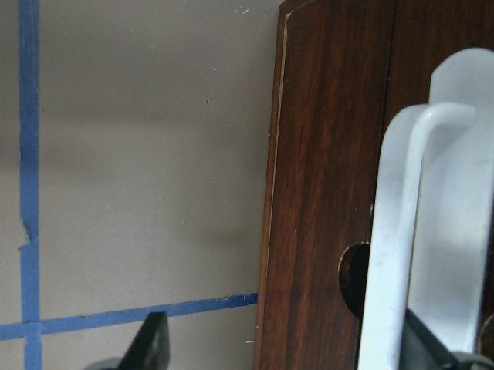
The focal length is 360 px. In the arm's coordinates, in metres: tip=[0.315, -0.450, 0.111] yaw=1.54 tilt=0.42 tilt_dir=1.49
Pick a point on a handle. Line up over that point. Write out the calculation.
Handle: pixel (411, 129)
Where the gripper would land: (201, 248)
Gap right in the image ≈ 0.029 m
Gap up in the image ≈ 0.081 m
Image right, in the arm's axes = (cos(yaw), sin(yaw)) = (cos(1.54), sin(1.54)) = (0.031, 1.000)
Image up, in the arm's axes = (-sin(yaw), cos(yaw)) = (-1.000, 0.031)
Move = gap right × image right + gap up × image up = 0.029 × (0.031, 1.000) + 0.081 × (-1.000, 0.031) = (-0.080, 0.032) m
New position = tip + move = (0.315, -0.450) + (-0.080, 0.032) = (0.235, -0.418) m
Distance to move = √((-0.080)² + 0.032²) = 0.086 m
Lined up before moving (within 0.02 m)? 0.086 ≥ 0.02, so no
